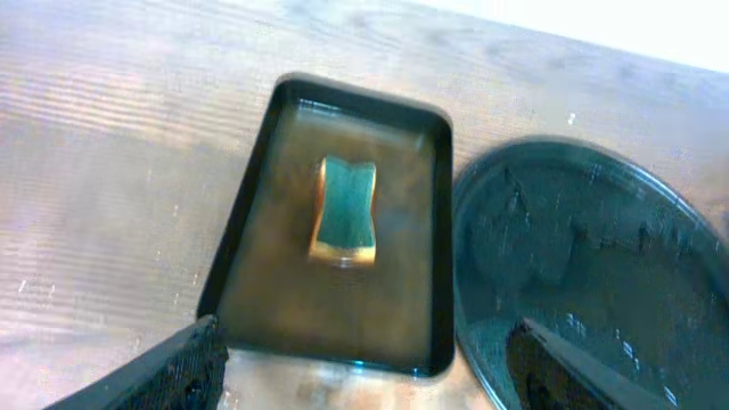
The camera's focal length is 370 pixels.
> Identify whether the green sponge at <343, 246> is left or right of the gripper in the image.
left
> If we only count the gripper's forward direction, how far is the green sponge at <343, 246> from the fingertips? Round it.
approx. 19 cm
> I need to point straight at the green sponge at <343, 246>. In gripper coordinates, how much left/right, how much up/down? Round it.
2 cm left, 9 cm down
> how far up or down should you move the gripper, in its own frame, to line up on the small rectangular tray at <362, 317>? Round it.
15 cm down
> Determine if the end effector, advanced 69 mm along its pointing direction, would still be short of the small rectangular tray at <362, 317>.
yes
